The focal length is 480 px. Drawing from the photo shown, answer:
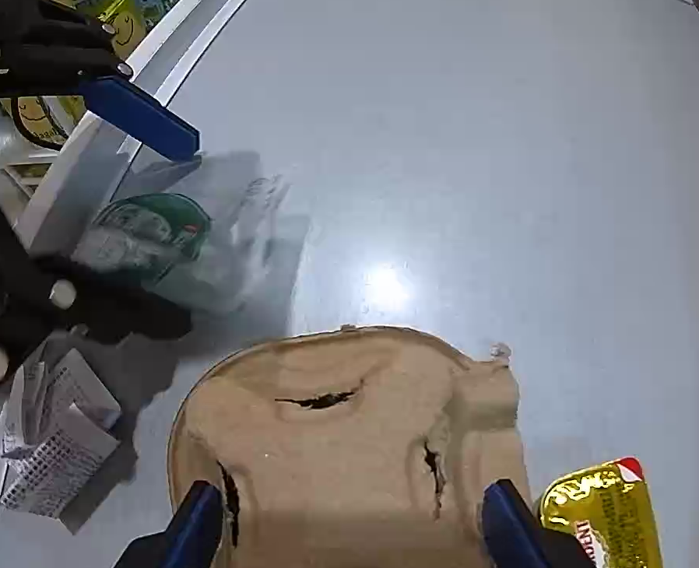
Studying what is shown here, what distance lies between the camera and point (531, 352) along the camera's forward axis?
0.495 ft

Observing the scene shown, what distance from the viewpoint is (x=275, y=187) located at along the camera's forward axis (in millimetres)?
189

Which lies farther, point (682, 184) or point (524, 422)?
point (682, 184)

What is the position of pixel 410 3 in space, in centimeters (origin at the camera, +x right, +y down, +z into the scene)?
(3.6, -17.8, 26.2)

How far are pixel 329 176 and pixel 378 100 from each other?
0.05 metres

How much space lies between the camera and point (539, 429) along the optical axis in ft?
0.45

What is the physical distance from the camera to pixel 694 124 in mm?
210

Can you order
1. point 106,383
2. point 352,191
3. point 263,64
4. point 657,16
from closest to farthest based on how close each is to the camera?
point 106,383, point 352,191, point 263,64, point 657,16

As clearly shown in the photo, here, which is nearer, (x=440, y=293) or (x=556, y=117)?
(x=440, y=293)

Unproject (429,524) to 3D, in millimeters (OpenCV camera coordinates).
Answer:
(17, 49, 89)

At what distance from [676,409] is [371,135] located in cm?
16.2

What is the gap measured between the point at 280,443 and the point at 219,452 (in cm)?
1.4

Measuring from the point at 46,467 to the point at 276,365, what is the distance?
82 millimetres

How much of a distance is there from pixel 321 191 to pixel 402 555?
0.455 feet

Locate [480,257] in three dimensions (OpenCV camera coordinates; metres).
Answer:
(0.047, -0.010, 0.169)

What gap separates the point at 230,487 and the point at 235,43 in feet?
0.79

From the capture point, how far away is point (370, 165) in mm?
192

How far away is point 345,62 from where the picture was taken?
0.753 feet

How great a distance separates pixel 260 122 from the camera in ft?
0.69

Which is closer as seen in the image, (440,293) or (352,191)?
(440,293)

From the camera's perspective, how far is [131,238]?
0.446ft

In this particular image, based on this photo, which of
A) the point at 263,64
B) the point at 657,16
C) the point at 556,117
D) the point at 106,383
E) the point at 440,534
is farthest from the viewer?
the point at 657,16

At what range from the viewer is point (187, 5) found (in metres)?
0.24
